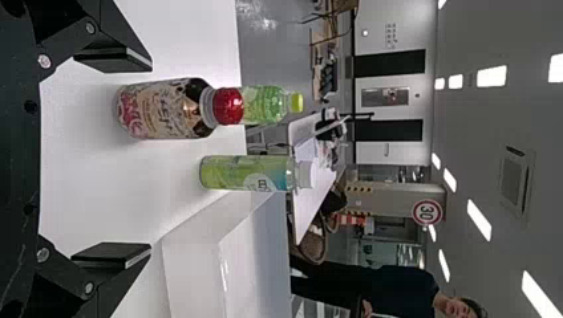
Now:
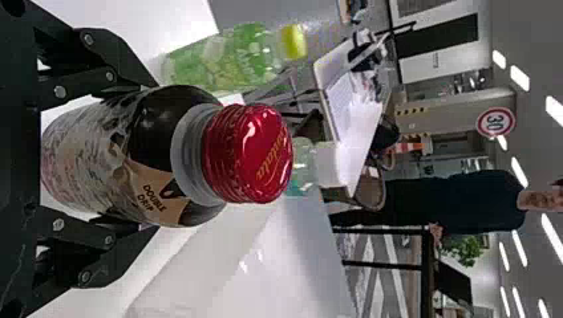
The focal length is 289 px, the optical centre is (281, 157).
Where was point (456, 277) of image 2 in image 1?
out of view
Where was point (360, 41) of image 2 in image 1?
[327, 116]
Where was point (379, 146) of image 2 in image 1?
[327, 209]
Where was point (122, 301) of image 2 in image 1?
[156, 234]
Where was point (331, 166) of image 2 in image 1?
[307, 173]
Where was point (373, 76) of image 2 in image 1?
[333, 147]
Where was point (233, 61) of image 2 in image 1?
[259, 104]
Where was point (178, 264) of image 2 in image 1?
[192, 223]
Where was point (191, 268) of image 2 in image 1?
[203, 225]
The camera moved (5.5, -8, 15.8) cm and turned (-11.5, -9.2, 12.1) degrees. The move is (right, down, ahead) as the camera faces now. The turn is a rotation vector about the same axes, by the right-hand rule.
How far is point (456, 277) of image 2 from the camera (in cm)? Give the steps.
Match in image 1: out of view, so can't triangulate
Estimated depth ≈ 158.3 cm
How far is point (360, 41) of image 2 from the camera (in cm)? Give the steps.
Match in image 1: (327, 116)
Lens distortion: small
Corrected for the turn = (327, 116) rotated by (11.5, 9.2, -12.1) degrees = (363, 37)
Parallax in y = 37 - 41 = -4 px, too small to triangulate
Estimated depth ≈ 153.0 cm
